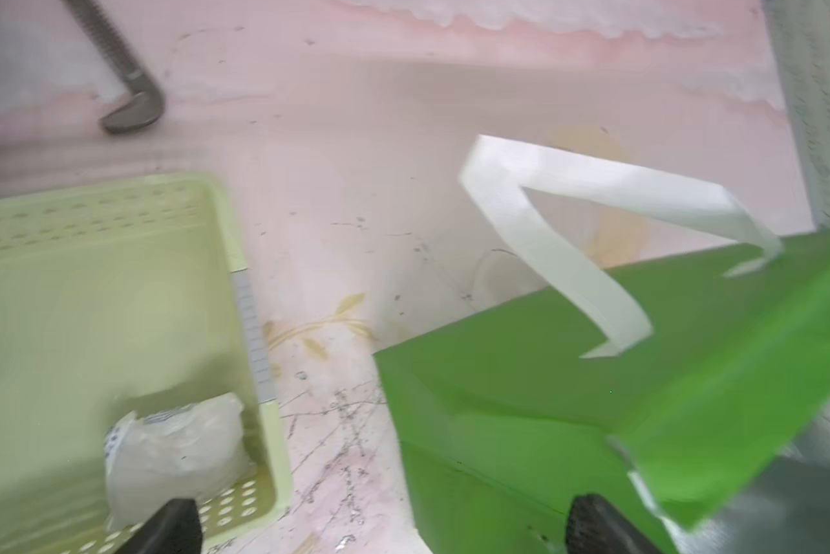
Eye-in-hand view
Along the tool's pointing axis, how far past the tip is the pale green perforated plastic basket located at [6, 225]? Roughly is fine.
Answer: 20 cm.
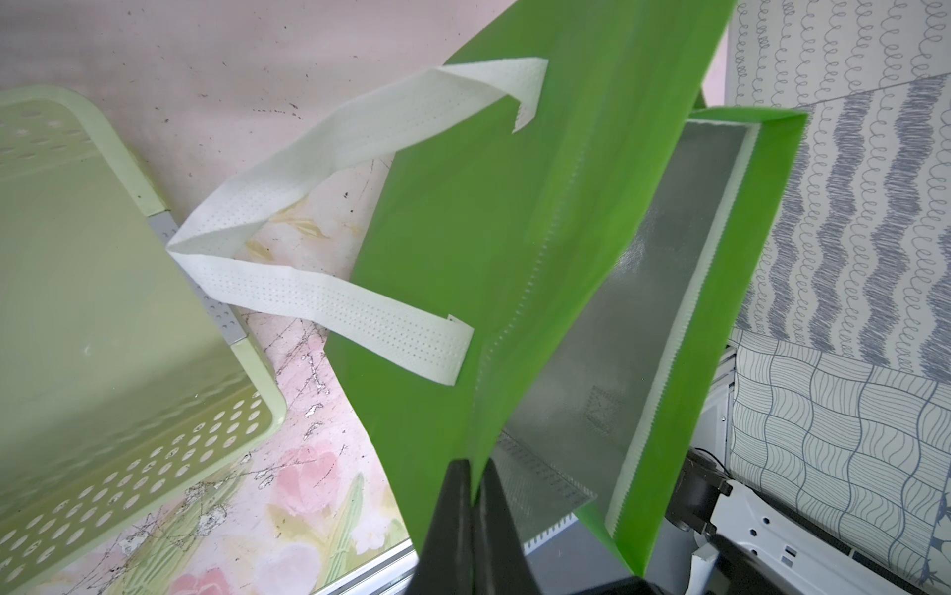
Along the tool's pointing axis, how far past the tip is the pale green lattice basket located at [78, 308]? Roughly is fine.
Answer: 14 cm.
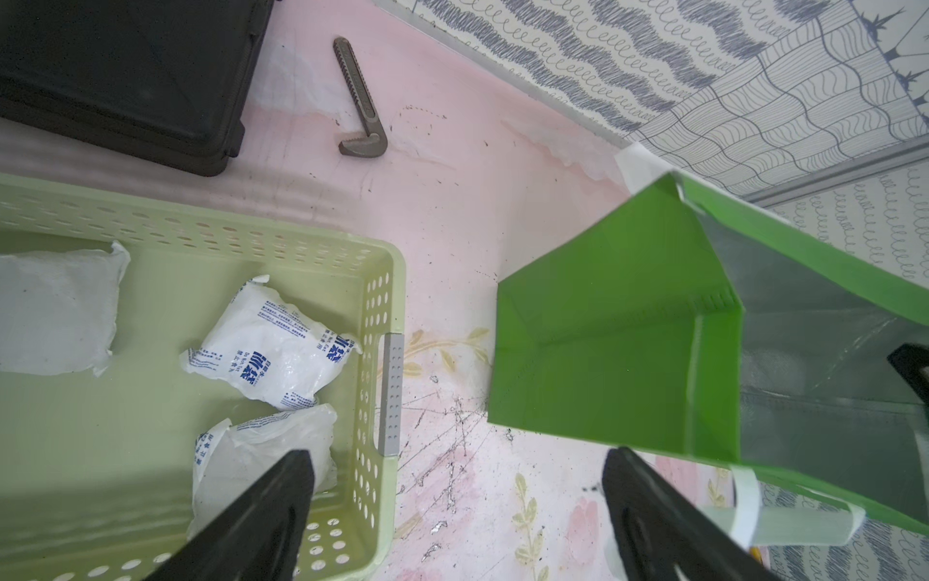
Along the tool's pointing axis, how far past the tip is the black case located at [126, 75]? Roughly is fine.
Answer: 18 cm.
